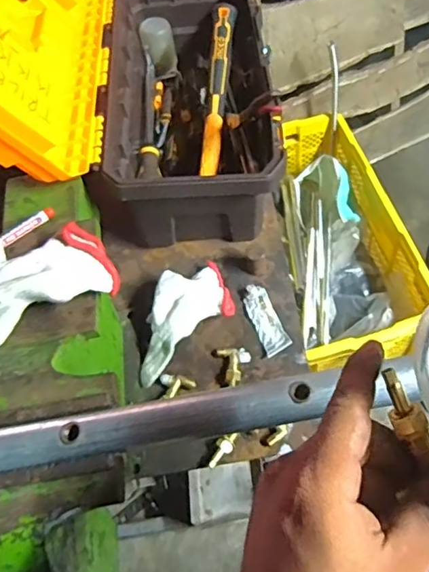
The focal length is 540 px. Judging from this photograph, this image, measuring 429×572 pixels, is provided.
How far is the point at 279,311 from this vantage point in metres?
0.683

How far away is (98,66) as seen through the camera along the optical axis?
0.702m

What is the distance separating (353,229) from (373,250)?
0.360 ft

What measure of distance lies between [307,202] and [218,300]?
87.7 centimetres

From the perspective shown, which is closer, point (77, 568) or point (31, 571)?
point (31, 571)

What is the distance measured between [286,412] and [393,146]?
5.243ft

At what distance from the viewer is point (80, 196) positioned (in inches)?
24.56

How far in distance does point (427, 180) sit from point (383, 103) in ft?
0.982

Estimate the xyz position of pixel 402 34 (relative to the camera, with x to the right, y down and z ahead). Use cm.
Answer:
(52.0, -69.4, 140.5)

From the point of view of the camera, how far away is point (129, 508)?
1295 mm

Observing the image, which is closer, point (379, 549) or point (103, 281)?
point (379, 549)

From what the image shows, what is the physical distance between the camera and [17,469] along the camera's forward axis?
38.9 centimetres

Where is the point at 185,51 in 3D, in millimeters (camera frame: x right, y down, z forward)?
(-47, -391, 873)

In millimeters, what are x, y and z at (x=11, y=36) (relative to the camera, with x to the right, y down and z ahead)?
(-225, -279, 594)

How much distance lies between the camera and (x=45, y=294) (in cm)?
48.7

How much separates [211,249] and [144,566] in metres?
0.849

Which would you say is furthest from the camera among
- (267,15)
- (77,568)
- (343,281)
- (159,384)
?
(343,281)

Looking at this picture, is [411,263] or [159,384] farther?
[411,263]

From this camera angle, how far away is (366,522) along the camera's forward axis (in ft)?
0.785

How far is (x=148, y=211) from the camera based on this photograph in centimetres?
66.8

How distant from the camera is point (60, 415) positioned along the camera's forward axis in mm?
402

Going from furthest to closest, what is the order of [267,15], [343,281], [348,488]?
[343,281] > [267,15] > [348,488]

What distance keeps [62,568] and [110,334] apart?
263 mm
